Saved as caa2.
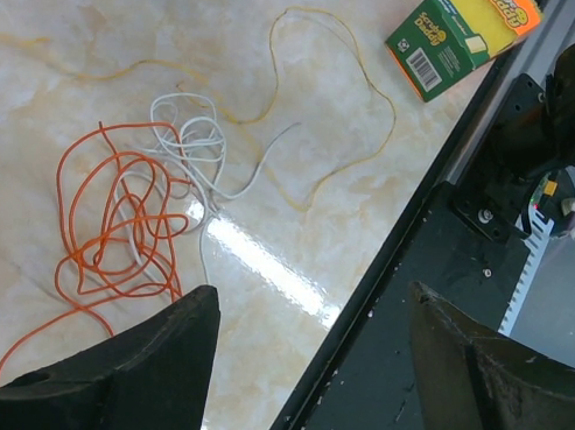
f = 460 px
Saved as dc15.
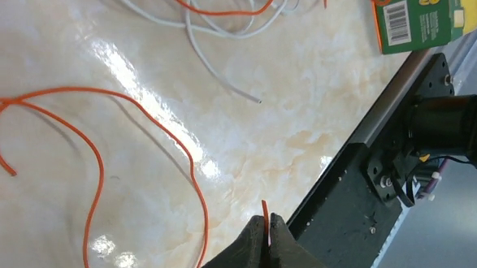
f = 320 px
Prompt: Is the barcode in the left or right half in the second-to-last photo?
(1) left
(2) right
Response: 2

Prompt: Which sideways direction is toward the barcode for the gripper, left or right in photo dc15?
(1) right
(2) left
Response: 1

